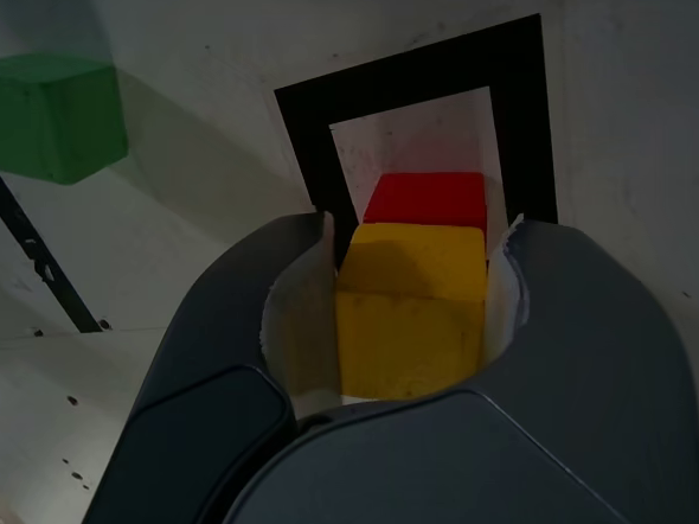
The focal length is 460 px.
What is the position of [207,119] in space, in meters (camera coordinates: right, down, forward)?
(-0.061, -0.061, 0.195)

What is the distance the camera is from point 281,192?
206mm

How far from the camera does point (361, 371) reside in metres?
0.120

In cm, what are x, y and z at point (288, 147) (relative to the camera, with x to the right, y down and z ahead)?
(-2.6, -4.8, 19.4)

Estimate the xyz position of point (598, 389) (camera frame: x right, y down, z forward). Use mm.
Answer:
(33, 17, 63)

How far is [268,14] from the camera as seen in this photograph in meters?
0.168

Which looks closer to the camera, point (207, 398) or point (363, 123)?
point (207, 398)

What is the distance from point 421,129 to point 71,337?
26.7cm

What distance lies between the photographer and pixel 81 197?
23.5cm

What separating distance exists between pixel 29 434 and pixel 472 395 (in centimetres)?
46.4

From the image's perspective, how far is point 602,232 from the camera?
18.1 cm

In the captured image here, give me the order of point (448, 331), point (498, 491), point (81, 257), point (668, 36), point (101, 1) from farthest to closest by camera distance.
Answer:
point (81, 257), point (101, 1), point (668, 36), point (448, 331), point (498, 491)

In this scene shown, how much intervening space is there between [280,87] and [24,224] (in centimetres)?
18.2

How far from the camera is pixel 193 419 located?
0.217 ft

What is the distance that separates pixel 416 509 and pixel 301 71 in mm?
162

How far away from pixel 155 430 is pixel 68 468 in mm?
445

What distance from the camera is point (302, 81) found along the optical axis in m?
0.178

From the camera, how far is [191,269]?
24.3 centimetres

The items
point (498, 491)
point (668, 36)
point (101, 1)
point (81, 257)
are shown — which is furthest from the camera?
point (81, 257)

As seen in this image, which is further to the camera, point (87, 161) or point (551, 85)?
point (87, 161)

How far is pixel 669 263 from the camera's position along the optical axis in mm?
181

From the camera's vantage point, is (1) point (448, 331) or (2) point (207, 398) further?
(1) point (448, 331)

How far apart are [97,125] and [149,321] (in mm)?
126
